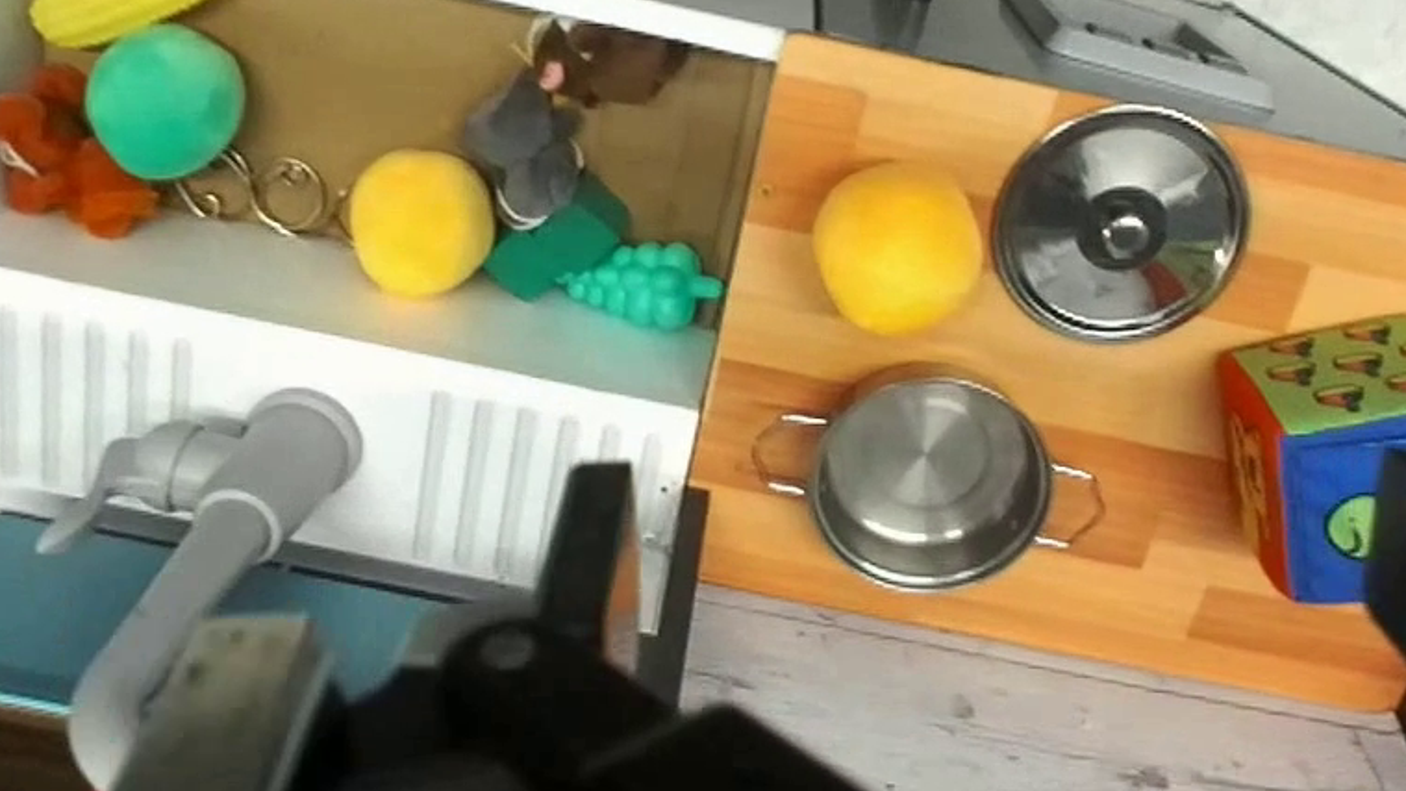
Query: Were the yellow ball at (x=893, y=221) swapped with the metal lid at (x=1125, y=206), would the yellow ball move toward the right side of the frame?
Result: Yes
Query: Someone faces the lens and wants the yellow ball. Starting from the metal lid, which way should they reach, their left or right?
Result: Right
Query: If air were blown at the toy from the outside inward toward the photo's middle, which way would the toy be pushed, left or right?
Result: Left
